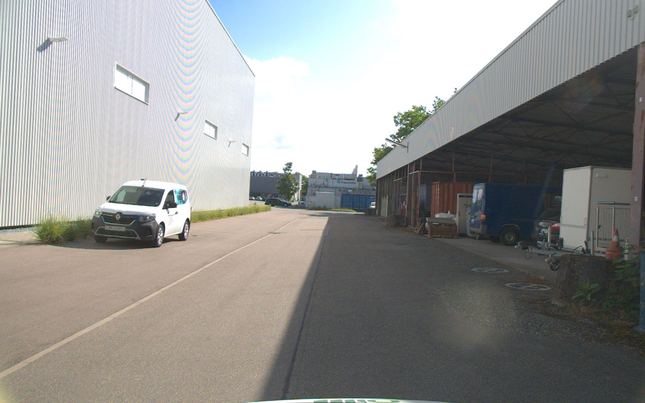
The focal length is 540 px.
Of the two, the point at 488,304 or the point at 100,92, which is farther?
the point at 100,92

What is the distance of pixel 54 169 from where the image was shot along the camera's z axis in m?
18.7

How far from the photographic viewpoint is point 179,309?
24.9 ft

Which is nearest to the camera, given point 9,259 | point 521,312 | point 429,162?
point 521,312

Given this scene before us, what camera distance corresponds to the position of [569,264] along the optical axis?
8.20 meters

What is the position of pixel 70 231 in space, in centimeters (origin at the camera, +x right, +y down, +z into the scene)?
(-707, 87, 1489)

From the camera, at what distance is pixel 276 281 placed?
33.7 feet

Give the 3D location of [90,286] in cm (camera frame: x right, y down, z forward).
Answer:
(-395, 140, 904)

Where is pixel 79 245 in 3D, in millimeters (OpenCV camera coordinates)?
(-6592, 1194, 14380)

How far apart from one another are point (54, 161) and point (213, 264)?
9.27 m

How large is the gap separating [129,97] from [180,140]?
28.1ft

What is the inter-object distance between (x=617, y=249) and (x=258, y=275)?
21.4 feet

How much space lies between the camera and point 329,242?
19.9m

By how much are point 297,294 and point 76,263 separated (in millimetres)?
5427

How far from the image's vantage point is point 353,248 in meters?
17.3

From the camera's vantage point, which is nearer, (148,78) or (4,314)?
(4,314)

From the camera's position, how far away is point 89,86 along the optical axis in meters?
21.0

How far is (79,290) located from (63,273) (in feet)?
5.87

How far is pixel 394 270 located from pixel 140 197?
352 inches

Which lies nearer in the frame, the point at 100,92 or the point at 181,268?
the point at 181,268

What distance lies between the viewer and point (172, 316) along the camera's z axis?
7187mm

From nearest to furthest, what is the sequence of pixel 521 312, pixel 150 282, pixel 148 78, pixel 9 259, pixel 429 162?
pixel 521 312
pixel 150 282
pixel 9 259
pixel 148 78
pixel 429 162

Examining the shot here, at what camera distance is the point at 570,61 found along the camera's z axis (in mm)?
10889
